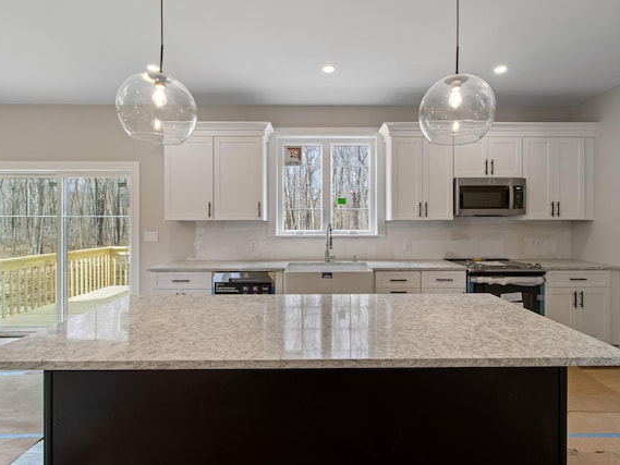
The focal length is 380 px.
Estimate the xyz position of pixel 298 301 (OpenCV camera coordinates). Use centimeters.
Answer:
(-6, 37, 205)

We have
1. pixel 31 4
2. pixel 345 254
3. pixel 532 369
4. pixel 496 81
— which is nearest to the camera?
pixel 532 369

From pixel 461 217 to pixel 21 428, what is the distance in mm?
4230

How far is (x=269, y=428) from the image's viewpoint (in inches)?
52.9

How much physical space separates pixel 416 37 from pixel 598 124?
2457 mm

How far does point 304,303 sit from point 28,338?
1150 mm

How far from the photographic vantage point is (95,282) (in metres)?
4.43

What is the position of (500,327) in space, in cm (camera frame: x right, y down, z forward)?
(78, 39, 151)

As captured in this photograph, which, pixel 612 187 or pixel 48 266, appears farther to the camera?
pixel 48 266

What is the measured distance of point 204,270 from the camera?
364 cm

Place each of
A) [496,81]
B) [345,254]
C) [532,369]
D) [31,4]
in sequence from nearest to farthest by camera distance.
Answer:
1. [532,369]
2. [31,4]
3. [496,81]
4. [345,254]

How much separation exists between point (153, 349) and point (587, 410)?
2994 millimetres

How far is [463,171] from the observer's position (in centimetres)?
388

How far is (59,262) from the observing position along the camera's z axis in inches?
173

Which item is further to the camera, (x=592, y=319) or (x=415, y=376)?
(x=592, y=319)

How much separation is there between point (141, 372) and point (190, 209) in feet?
9.18

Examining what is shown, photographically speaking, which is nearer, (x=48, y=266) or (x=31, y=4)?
(x=31, y=4)

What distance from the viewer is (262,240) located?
14.1 feet

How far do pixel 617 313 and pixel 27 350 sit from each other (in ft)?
15.0

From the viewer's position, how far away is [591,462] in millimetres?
2058

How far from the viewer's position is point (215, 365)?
3.87ft

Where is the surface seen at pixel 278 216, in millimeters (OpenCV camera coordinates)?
(-355, -185, 4314)

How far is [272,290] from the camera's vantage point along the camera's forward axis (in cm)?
361
